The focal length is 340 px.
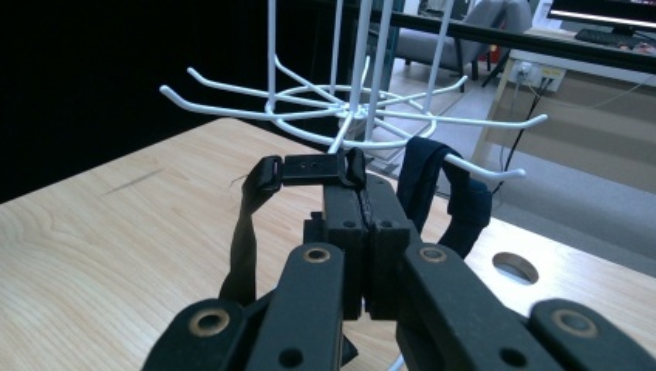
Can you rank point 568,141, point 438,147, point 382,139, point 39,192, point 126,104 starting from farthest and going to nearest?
point 382,139 > point 568,141 > point 126,104 > point 39,192 > point 438,147

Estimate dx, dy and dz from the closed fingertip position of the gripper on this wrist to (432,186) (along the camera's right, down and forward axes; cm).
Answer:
(4.1, -0.6, 4.7)

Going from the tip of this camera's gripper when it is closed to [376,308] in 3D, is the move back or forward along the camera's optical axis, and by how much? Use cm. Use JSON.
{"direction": "back", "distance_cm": 3.1}

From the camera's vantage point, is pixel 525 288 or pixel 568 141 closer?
pixel 525 288

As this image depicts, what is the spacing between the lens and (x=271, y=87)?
0.190 m

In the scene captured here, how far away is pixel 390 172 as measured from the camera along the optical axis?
1734 mm

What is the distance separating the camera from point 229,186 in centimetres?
47.2

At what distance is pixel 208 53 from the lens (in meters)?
1.286

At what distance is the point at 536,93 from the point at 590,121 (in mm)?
205

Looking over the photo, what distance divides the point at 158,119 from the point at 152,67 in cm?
18.3

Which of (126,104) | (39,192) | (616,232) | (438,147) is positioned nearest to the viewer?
(438,147)

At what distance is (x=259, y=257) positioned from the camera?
36.7 cm

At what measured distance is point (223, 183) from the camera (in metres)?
0.476

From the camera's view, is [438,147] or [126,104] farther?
[126,104]

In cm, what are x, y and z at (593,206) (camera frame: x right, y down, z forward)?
(130.6, 10.5, 163.7)

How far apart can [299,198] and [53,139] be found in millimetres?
893

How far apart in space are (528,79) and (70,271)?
54.74 inches

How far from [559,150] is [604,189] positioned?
0.781m

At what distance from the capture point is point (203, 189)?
0.461 meters

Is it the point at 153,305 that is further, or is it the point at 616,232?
the point at 616,232

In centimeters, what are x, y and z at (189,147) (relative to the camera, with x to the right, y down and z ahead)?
(-22.6, -6.2, 55.0)

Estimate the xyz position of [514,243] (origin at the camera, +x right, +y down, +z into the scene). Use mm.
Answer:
(235, 73, 419)

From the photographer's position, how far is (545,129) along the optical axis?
126.7 centimetres

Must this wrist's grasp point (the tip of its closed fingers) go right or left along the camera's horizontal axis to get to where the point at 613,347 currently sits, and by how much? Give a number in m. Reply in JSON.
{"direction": "right", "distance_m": 0.033}

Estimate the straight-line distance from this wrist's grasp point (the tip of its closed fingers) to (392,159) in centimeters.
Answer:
177.8

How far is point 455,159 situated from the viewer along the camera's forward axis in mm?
149

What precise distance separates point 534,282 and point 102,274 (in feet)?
1.494
